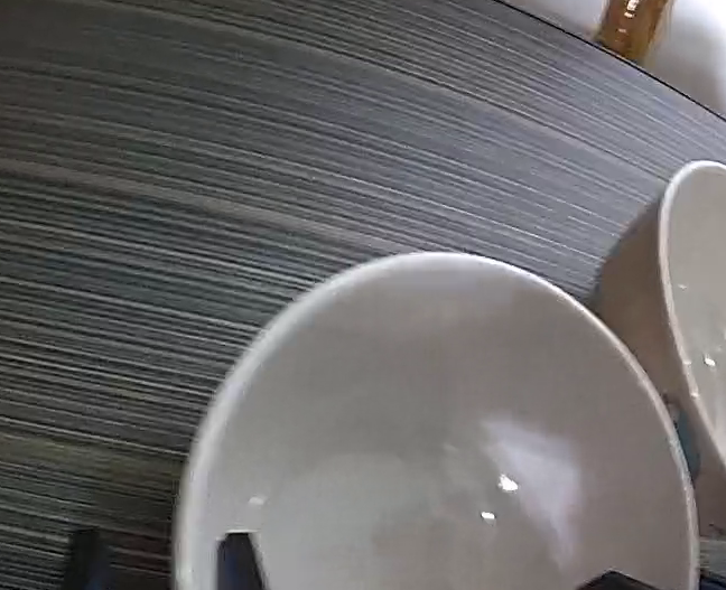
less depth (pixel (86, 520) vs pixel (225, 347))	pixel (86, 520)
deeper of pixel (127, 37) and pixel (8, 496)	pixel (127, 37)
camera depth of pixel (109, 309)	16.7 centimetres
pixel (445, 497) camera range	16.6 centimetres
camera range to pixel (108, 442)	15.3 centimetres
